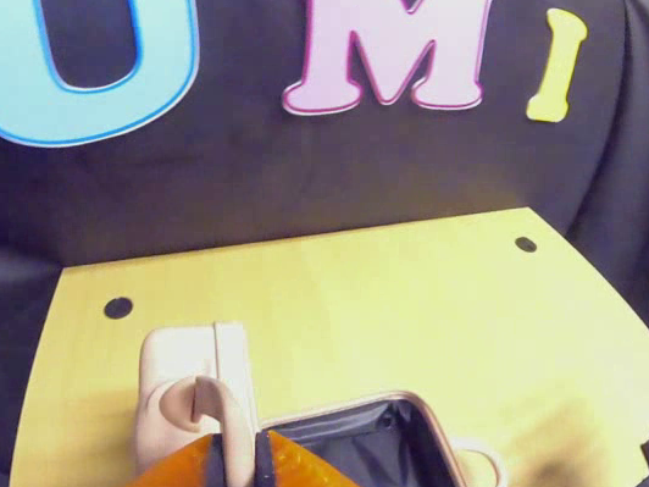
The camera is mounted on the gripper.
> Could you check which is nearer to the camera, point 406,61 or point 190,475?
Point 190,475 is nearer the lens.
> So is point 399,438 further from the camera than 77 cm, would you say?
no
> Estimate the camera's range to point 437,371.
52.6 cm or so.
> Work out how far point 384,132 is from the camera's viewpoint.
It's 57.0 cm away.
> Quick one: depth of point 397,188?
I'd say 66.9 cm.
